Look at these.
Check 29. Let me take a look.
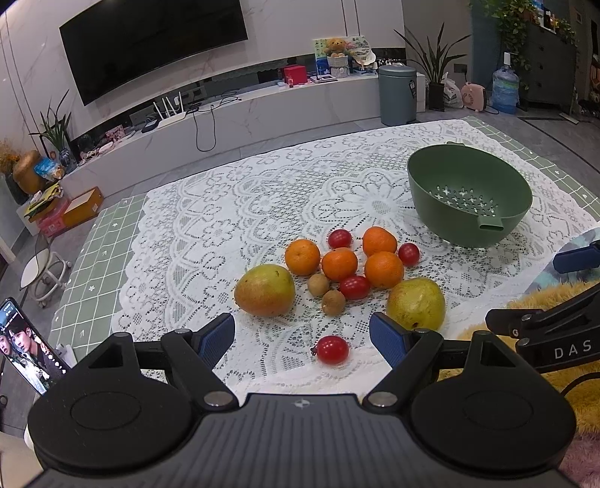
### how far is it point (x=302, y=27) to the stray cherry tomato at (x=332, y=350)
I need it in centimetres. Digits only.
203.9

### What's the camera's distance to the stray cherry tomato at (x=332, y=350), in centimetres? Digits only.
26.5

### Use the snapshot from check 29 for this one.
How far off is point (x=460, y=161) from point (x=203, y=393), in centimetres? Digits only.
49.9

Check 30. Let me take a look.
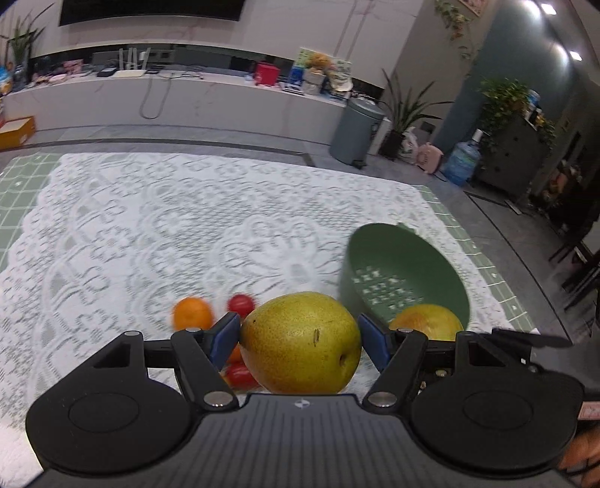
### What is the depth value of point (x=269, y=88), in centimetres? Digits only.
152.0

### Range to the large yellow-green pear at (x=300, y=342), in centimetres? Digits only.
11.8

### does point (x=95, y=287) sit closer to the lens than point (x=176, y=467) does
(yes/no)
no

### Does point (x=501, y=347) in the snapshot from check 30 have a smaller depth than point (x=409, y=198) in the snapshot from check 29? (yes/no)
yes

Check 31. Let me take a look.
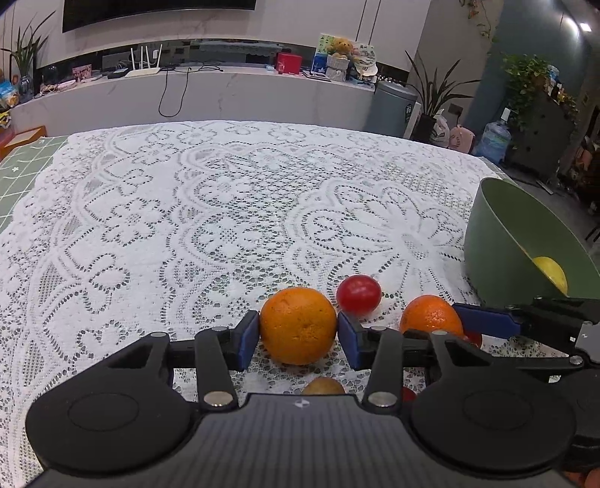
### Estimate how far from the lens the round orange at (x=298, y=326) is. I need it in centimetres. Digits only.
13.6

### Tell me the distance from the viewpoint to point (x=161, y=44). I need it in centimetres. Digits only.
119.1

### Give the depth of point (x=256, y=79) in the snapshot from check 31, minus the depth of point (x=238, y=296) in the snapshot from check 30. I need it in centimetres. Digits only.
103.5

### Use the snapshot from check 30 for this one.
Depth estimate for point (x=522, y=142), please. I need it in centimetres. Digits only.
216.7

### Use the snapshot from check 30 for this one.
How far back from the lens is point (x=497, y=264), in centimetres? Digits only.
155.0

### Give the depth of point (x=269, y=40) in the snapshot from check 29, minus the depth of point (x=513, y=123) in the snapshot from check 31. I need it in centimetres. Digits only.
-36.1

